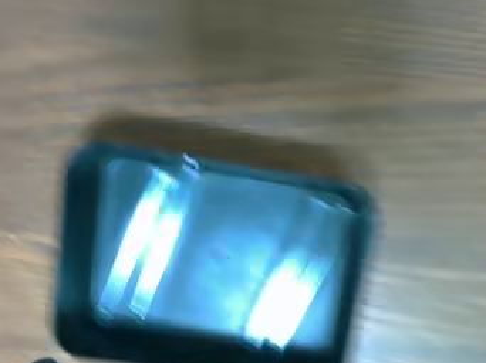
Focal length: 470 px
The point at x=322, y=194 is 0 mm above the work surface.
